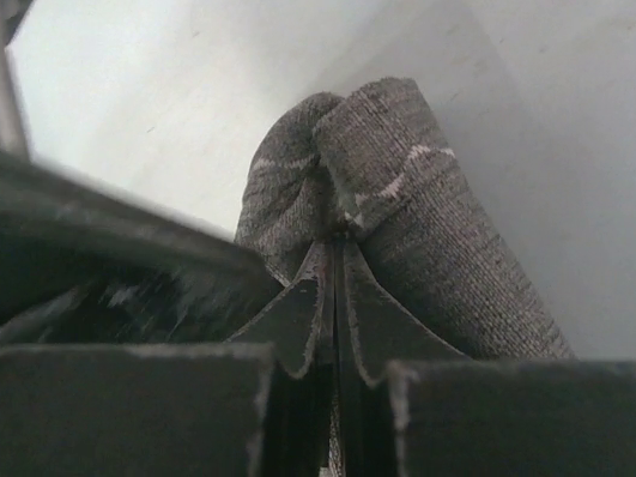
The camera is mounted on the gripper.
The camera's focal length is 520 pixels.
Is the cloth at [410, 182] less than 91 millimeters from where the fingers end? Yes
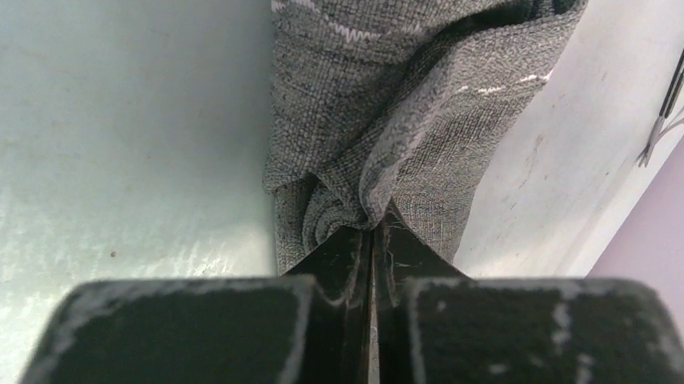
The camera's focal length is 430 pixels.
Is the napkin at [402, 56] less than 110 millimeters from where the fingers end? Yes
